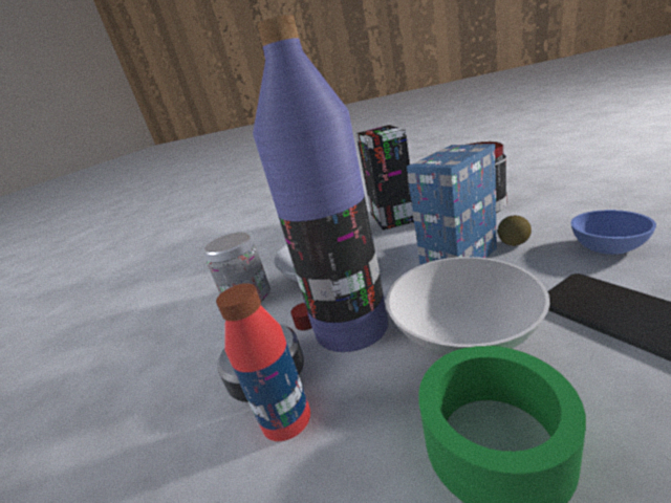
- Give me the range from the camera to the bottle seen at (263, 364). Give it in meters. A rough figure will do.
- 0.27 m or so.
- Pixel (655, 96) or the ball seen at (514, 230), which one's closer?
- That's the ball seen at (514, 230).
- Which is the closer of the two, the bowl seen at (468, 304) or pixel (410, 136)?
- The bowl seen at (468, 304), by the look of it.
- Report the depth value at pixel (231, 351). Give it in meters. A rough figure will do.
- Depth: 0.27 m.
